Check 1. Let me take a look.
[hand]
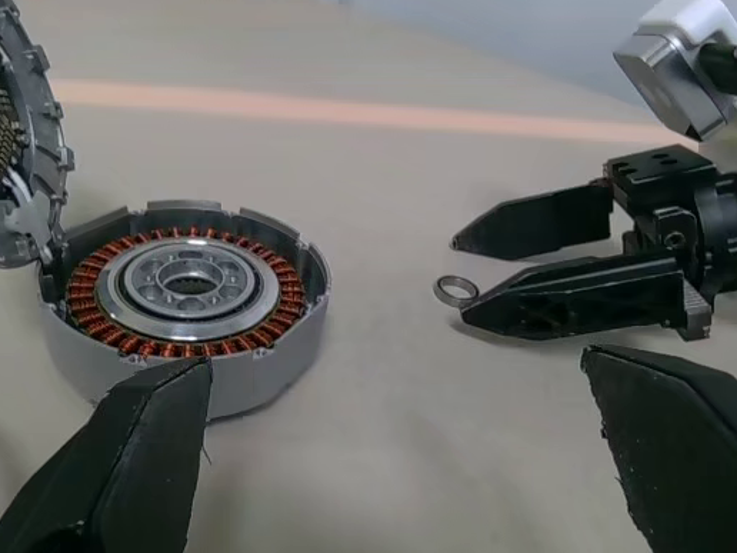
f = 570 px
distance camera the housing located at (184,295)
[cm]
Approximately 15.7 centimeters.
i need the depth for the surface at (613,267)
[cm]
It's roughly 18.7 centimeters from the lens.
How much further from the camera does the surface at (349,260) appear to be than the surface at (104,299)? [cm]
Estimated 8.6 centimeters.
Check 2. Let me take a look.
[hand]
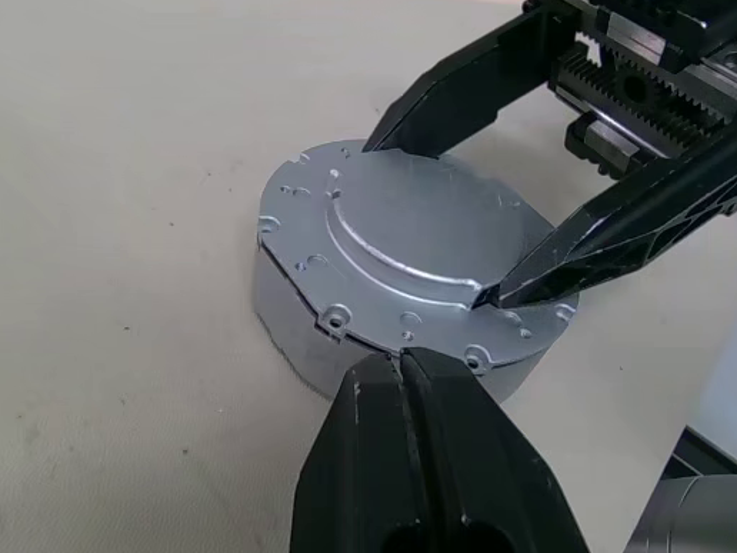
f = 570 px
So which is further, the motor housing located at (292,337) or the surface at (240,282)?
The surface at (240,282) lies farther out.
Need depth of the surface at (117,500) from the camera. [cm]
The surface at (117,500) sits about 12.0 centimeters away.
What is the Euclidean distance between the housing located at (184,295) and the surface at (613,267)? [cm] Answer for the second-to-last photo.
The distance is about 13.4 centimeters.
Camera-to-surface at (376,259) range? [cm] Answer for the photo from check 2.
13.9 centimeters or so.
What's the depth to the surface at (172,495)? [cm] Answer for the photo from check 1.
It's 7.8 centimeters away.
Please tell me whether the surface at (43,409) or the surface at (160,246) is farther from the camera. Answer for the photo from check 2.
The surface at (160,246) lies farther out.
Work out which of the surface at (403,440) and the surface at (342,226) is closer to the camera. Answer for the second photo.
Pretty sure it's the surface at (403,440).
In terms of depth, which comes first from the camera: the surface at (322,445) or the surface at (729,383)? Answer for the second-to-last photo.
The surface at (729,383), I think.
